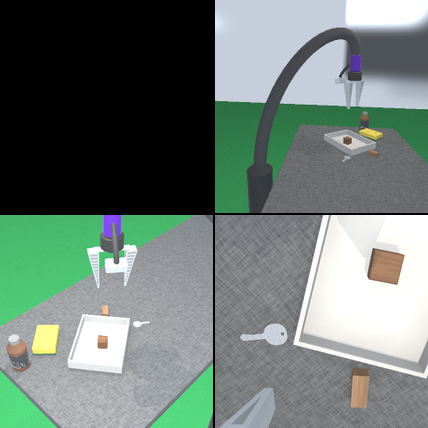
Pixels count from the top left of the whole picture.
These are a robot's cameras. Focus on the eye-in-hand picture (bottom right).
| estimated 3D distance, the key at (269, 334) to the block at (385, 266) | 16.0 centimetres |
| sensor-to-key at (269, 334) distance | 33.1 centimetres |
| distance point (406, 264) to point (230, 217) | 19.4 centimetres |
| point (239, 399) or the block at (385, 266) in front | the block at (385, 266) |
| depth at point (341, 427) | 36.8 centimetres |
